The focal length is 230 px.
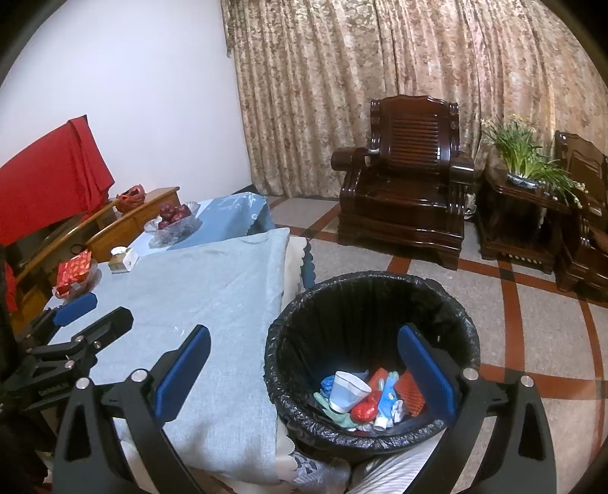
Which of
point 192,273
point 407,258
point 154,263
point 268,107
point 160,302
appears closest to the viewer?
point 160,302

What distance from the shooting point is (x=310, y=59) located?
1.605 meters

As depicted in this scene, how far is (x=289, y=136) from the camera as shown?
85.93 inches

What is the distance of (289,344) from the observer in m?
0.375

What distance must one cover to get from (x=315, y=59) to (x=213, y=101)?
1.138 metres

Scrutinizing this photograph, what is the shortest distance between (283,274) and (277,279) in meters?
0.030

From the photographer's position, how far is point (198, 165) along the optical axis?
2037mm

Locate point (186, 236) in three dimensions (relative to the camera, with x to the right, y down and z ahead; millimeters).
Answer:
(-466, -88, 844)

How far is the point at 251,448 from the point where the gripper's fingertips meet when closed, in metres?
0.246

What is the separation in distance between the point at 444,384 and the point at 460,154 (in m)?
1.795

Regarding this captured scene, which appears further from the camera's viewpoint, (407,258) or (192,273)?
(407,258)

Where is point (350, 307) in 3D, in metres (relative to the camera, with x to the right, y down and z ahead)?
(0.094, 0.097, 0.459)

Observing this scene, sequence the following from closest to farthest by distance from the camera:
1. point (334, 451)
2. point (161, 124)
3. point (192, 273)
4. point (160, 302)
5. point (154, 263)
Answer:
point (334, 451), point (160, 302), point (192, 273), point (154, 263), point (161, 124)

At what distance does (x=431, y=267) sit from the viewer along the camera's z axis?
3.973 feet

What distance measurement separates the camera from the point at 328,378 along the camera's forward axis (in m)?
0.481

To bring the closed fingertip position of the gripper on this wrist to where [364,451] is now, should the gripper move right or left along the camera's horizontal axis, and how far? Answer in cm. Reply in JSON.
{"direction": "right", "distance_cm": 6.7}

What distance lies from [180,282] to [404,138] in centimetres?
171.8

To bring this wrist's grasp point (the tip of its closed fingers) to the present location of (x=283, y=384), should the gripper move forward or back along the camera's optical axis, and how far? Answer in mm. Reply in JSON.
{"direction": "forward", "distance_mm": 156}

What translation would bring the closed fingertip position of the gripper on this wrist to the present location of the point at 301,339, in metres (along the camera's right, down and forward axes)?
(-0.006, 0.110, 0.281)

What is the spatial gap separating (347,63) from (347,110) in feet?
1.517

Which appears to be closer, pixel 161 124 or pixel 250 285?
pixel 250 285

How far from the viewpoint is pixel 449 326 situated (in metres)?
0.332

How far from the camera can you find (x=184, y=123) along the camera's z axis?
69.12 inches

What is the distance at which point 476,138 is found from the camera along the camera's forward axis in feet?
3.990

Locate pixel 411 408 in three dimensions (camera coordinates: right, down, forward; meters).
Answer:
(0.205, 0.285, 0.345)

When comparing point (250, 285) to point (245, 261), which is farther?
point (245, 261)

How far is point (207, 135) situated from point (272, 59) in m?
1.058
